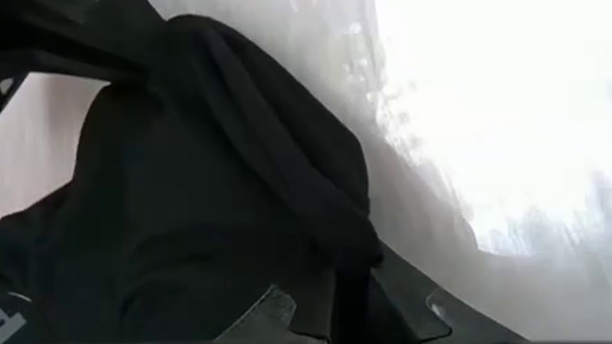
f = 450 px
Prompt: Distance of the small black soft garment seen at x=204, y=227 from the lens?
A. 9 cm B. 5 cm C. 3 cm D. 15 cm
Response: D

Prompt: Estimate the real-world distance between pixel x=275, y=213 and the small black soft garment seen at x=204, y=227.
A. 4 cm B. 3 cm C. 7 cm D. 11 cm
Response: B

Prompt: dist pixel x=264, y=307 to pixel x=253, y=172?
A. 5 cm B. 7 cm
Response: B

